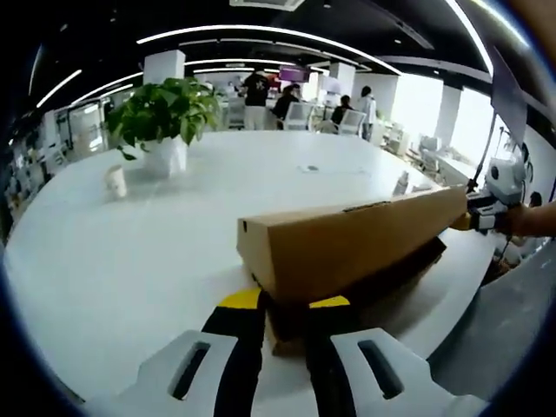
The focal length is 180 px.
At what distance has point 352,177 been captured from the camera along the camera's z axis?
601 millimetres

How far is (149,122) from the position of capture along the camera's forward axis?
332 mm

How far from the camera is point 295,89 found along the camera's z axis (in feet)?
8.964

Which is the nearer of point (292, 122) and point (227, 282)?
point (227, 282)

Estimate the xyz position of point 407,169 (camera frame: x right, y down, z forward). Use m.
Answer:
(0.640, -0.198, 0.789)

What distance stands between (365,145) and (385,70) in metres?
5.604

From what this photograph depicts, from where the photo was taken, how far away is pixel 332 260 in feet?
0.302

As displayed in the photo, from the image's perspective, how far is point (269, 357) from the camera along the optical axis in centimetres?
16.4

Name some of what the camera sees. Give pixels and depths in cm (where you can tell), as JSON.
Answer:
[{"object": "white table", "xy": [129, 260]}, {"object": "cardboard lid", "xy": [347, 240], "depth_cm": 9.6}]

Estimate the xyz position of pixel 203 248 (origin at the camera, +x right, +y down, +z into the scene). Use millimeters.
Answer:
(-139, 71, 290)

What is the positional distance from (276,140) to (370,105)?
10.503 ft

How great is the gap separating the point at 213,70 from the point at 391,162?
6.452 m

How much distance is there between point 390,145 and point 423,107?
1.607 metres

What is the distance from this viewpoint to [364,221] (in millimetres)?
101

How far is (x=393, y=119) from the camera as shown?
4.257 metres

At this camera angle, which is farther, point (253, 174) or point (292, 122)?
point (292, 122)

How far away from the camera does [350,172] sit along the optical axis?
0.635 metres
